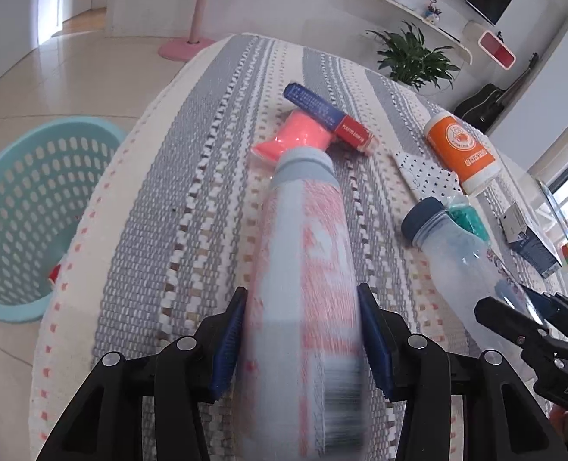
Find the depth of the surface at x=378, y=375.
74mm
How far back from the surface at x=331, y=401 is the surface at x=208, y=208 along the optical axis?
92mm
Does the surface at x=126, y=109 appear closer to the camera than the surface at x=111, y=240 in this picture? Write 1 for yes and 0 for no.
0
